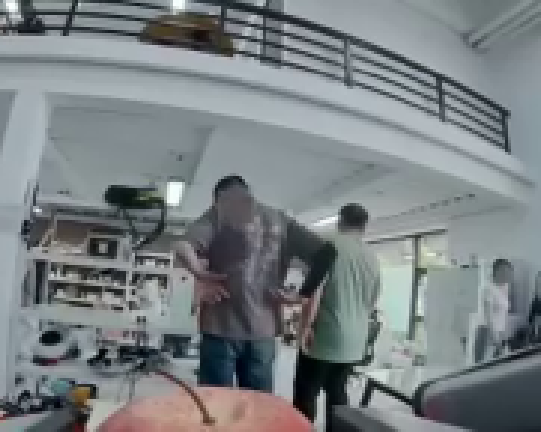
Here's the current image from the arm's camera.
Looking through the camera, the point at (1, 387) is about 1.5 meters away.
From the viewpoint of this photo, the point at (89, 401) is 2.2 meters away.
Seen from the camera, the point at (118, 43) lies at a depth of 2.1 meters.
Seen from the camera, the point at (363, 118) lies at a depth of 2.9 meters.
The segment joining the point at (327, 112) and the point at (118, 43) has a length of 1.8 meters.
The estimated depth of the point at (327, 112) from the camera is 2.7 meters.
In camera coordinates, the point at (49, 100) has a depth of 2.1 meters.
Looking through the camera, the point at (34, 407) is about 1.4 meters away.
